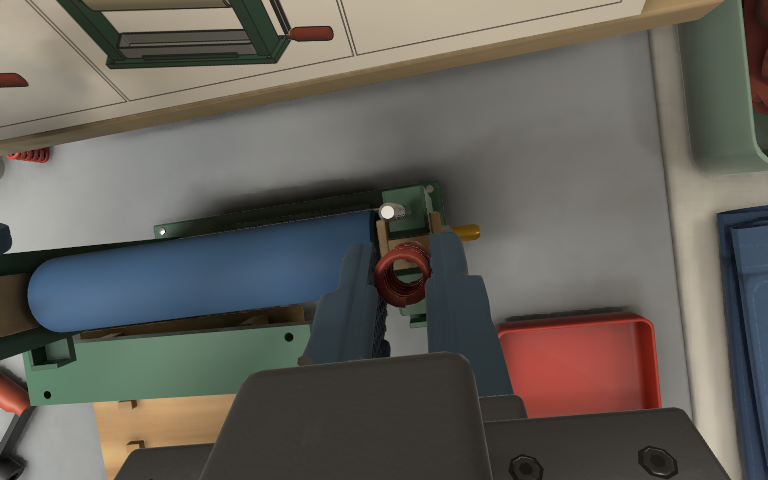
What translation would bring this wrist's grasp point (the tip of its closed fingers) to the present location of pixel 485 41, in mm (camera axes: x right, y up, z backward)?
(31, 89, -9)

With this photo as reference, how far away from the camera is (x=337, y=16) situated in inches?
6.03

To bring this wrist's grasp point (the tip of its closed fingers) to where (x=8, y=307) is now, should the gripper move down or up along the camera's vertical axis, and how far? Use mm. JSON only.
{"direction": "down", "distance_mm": 28}

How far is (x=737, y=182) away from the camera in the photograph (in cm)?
38.1

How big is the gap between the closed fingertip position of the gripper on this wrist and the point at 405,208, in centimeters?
2.5

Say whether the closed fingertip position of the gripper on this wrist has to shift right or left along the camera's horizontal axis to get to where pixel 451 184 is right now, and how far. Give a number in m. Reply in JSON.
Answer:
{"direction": "right", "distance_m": 0.054}

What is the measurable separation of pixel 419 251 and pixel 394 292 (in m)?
0.016

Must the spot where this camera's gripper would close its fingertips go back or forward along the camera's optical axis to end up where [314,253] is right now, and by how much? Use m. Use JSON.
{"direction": "forward", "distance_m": 0.066}

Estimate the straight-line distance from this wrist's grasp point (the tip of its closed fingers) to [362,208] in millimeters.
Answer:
237

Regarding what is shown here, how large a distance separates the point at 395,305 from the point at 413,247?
0.076ft

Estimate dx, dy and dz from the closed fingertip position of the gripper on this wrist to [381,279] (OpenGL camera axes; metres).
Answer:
(-0.009, -0.002, 0.019)

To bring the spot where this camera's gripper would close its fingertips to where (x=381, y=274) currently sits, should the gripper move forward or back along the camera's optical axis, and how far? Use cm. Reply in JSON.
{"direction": "back", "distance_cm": 1.9}

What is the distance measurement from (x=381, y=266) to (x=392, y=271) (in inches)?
1.21

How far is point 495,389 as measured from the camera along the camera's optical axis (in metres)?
0.086

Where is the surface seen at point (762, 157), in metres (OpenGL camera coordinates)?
(0.274, 0.060, -0.306)

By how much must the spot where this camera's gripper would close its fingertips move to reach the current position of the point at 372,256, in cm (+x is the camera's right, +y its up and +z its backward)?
(-1.3, 0.5, 1.1)

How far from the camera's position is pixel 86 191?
1.455ft

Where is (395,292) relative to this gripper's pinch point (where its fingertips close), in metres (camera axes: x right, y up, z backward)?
(-0.005, -0.007, 0.009)

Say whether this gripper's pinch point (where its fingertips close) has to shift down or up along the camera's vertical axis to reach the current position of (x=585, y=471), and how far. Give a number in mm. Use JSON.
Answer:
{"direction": "down", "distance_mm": 21}

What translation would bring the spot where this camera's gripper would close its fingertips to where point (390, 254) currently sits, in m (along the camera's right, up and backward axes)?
(-0.007, 0.006, 0.020)
